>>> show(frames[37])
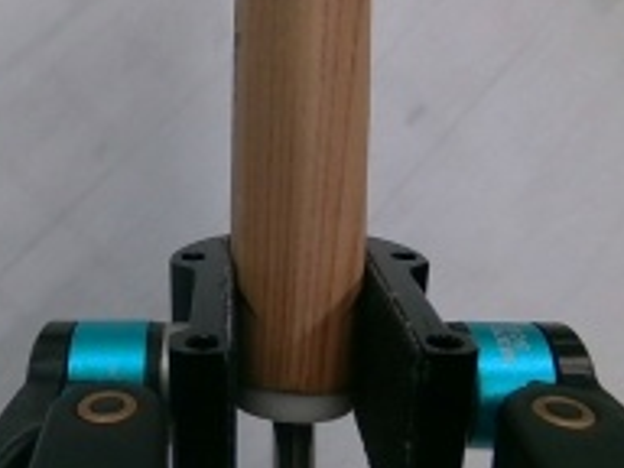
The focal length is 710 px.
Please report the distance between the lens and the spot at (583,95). around 18.4cm
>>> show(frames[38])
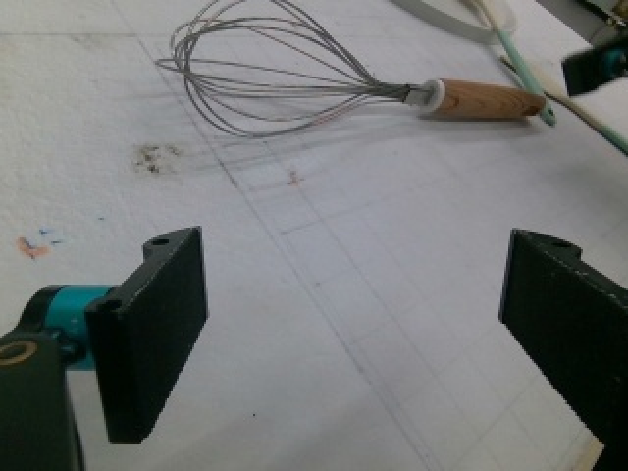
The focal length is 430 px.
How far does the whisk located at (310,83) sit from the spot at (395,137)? around 5.6cm
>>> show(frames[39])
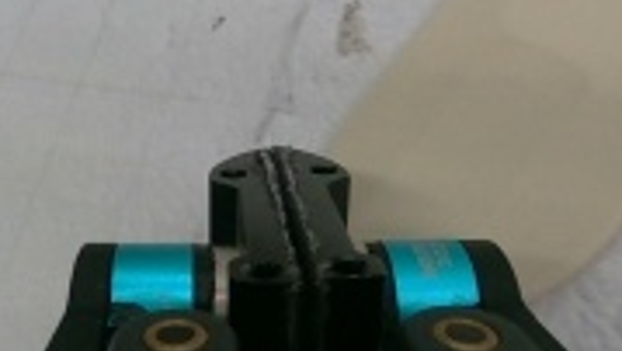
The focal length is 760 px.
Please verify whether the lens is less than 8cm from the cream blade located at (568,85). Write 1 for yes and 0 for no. 0
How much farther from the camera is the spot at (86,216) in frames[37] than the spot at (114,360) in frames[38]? 7.0cm
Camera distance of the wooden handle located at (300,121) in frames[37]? around 8.3cm
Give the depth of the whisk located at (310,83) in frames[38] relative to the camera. around 23.6cm
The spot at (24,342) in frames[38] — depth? around 6.2cm
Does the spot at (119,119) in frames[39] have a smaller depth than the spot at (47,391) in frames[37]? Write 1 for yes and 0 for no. 0
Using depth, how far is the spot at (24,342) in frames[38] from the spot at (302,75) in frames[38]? around 20.8cm
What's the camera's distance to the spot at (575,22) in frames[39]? around 11.8cm
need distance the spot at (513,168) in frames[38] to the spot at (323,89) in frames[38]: around 13.1cm
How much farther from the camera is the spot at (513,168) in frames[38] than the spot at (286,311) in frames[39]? 19.3cm
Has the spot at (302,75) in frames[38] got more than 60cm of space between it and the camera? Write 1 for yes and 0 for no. 0
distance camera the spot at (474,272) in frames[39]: around 8.2cm
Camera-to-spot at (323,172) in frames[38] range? around 19.4cm
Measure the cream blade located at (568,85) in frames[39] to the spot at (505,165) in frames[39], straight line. around 1.5cm
